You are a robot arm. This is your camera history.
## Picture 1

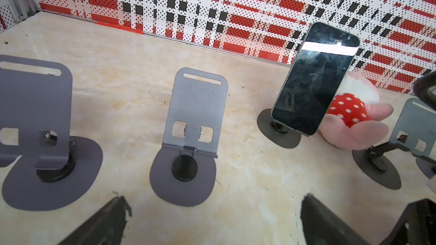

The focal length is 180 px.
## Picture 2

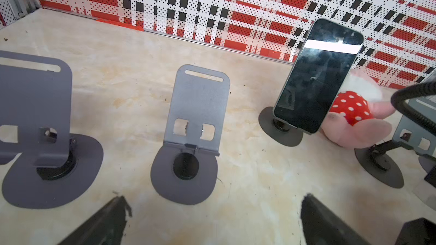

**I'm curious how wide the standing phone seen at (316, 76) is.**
71 mm

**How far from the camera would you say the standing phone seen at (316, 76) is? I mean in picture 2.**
266 mm

